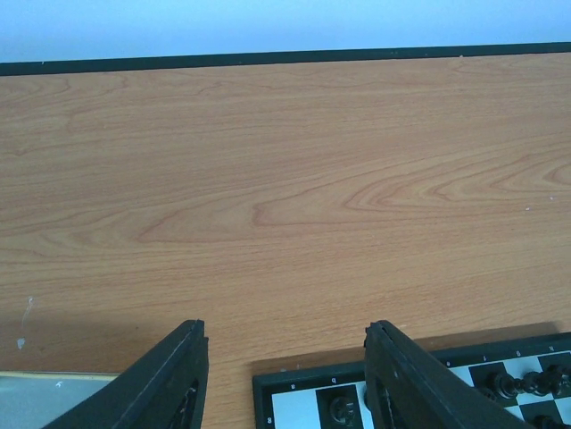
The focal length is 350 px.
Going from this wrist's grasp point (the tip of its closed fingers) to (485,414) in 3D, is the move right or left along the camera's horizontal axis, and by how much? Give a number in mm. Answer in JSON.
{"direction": "right", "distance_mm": 29}

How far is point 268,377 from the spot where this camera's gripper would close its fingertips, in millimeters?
189

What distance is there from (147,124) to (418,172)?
0.294m

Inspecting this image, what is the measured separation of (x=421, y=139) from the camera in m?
0.395

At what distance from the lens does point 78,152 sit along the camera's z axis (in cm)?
34.7

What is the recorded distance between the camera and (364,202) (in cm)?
35.3

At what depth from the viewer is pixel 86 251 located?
0.306 meters

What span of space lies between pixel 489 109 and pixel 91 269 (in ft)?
1.550

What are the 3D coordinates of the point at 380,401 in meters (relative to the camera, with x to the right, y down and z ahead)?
(0.024, 0.045, 0.085)

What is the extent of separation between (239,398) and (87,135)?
29.2 centimetres

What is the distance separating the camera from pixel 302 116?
1.287 feet

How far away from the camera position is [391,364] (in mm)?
78

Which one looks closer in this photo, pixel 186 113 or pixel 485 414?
pixel 485 414

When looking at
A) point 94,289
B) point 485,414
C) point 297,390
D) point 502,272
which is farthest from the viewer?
point 502,272

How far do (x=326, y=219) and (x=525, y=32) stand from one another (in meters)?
0.433

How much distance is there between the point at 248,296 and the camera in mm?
303

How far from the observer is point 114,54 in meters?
0.419

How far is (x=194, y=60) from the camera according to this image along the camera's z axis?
426 millimetres

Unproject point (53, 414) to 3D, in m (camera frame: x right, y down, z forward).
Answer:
(-0.167, 0.145, 0.252)

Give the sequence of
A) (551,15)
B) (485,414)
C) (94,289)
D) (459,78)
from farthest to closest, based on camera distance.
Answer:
1. (551,15)
2. (459,78)
3. (94,289)
4. (485,414)

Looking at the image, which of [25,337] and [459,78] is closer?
[25,337]

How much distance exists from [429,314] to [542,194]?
0.201 metres

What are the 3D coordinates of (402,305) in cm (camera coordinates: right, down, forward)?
(10.8, 8.0, 31.2)

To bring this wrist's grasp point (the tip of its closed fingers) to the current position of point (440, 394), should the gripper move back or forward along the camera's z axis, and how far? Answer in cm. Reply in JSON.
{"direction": "back", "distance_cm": 3.8}

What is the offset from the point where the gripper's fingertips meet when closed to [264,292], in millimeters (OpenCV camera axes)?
(-17, 32, 210)

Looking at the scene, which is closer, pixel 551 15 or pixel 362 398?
pixel 362 398

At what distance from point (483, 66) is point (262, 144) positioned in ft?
1.062
